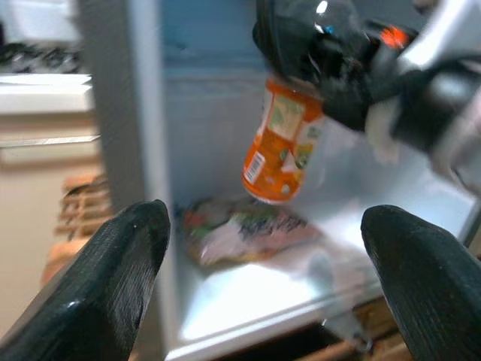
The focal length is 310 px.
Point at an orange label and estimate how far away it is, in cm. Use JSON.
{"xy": [282, 143], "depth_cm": 24.3}
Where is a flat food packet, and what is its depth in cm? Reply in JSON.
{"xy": [241, 230], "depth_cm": 33.1}
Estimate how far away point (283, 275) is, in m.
0.33
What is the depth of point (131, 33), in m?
0.14
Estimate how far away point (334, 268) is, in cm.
34.2
